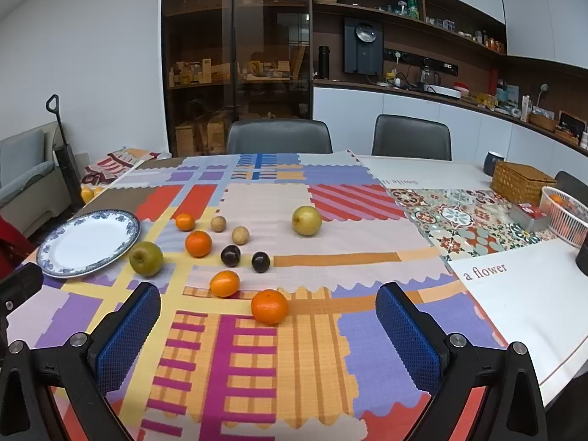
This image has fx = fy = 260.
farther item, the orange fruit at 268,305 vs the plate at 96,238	the plate
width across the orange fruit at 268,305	3.8 cm
